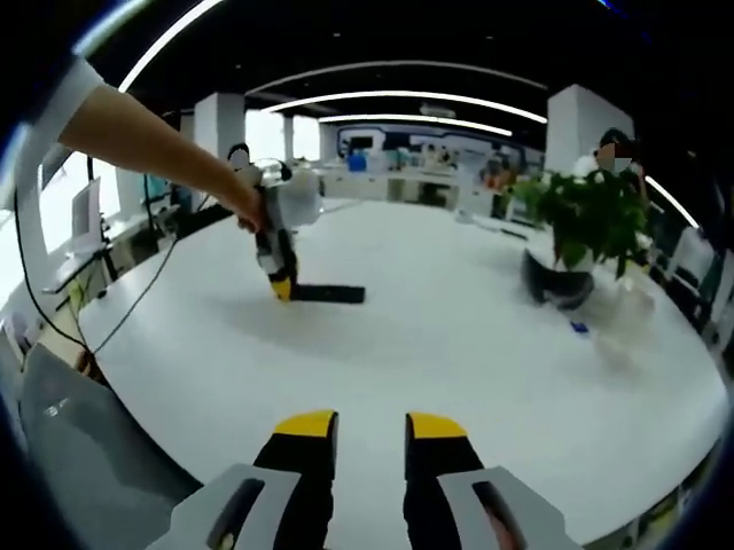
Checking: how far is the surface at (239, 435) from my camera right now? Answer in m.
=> It's roughly 0.188m from the lens.
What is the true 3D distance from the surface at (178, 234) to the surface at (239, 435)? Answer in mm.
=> About 2463mm apart.
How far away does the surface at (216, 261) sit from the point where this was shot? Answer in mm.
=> Close to 529mm.
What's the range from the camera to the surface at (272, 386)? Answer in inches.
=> 9.7in from the camera.
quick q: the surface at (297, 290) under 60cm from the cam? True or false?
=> true
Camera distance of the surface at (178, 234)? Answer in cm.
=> Maybe 178.0cm.
